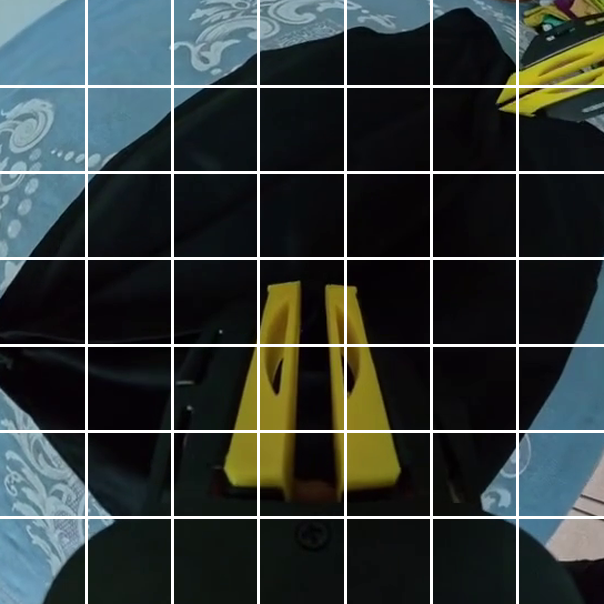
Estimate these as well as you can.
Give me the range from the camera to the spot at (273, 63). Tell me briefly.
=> 13.0 inches or so.
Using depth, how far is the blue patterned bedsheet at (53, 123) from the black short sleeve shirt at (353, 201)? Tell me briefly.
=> roughly 17.3 inches
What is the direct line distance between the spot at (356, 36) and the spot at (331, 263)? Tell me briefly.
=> About 13.8 inches apart.
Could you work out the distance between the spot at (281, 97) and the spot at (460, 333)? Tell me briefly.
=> approx 12.4 inches
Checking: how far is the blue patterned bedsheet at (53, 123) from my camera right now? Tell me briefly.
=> Estimated at 12.7 inches.
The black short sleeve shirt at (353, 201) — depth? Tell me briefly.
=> Looks like 11.4 inches.
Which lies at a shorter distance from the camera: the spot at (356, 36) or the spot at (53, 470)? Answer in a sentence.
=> The spot at (53, 470) is closer.
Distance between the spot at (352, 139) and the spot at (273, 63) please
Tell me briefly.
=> Around 6.3 inches, point to point.
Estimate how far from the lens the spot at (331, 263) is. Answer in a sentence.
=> I'd say 11.0 inches.
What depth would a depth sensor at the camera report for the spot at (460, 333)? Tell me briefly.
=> Somewhere near 10.7 inches.
